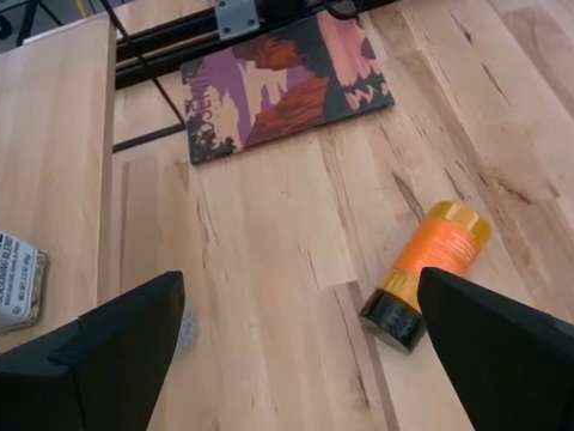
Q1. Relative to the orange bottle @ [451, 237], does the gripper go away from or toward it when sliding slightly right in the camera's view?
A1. toward

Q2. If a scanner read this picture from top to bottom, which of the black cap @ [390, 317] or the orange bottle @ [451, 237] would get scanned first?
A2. the orange bottle

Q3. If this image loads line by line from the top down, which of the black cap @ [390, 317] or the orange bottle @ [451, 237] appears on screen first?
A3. the orange bottle

